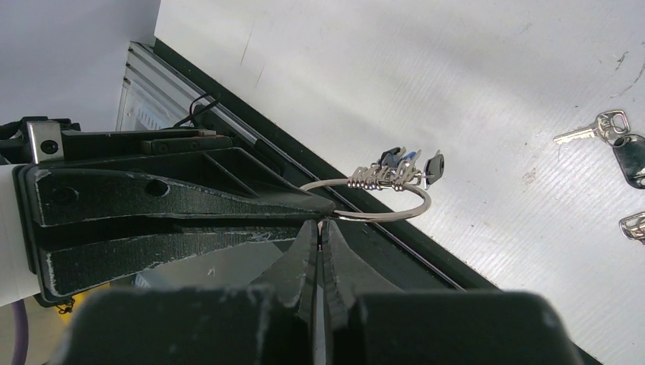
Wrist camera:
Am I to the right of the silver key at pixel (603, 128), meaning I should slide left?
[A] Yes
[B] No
B
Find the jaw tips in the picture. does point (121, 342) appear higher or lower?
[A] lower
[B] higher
A
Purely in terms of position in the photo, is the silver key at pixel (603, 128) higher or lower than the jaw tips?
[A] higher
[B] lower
A
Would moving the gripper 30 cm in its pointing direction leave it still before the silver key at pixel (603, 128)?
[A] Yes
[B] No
B
